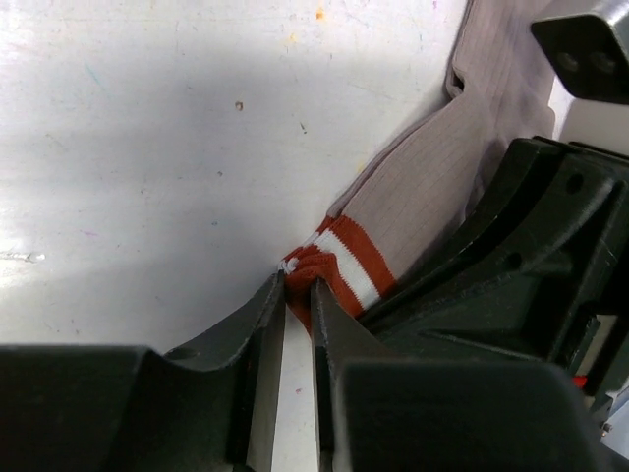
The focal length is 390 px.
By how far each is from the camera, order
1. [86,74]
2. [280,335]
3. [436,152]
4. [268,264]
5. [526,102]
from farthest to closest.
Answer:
1. [526,102]
2. [436,152]
3. [268,264]
4. [280,335]
5. [86,74]

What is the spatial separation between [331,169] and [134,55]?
7.8 centimetres

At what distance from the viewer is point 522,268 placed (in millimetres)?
137

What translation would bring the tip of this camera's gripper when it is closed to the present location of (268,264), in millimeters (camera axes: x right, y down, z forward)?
(-11, -8, 1)

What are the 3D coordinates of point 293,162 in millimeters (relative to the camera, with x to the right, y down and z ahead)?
(-7, -28, 143)

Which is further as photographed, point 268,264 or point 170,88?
point 268,264

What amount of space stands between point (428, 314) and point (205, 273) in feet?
0.29

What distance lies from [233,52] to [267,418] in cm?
10.8

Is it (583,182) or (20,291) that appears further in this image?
(583,182)

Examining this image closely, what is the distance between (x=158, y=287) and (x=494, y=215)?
13.2 cm

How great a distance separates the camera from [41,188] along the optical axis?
4.06 inches

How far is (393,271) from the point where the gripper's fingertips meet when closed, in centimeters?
5.3

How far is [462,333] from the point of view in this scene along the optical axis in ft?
0.52

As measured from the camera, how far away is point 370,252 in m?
0.17

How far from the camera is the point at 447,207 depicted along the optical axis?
187 mm

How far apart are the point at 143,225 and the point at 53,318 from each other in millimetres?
38

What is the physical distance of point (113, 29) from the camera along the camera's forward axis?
0.10 m

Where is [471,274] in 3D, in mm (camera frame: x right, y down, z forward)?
(62, 14, 150)

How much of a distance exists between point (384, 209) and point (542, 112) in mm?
124

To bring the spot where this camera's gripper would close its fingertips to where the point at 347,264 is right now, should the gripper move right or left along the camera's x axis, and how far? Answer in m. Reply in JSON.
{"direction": "right", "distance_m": 0.021}

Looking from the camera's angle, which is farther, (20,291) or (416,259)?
(416,259)

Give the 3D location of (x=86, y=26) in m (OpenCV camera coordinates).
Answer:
(-0.059, -0.055, 0.099)

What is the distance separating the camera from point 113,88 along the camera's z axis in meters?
0.11

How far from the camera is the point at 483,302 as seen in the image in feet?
0.50

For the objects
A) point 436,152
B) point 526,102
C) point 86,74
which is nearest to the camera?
point 86,74

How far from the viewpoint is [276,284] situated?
129 millimetres

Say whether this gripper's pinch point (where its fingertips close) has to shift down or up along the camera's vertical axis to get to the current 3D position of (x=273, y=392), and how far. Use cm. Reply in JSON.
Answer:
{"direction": "down", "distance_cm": 2.7}
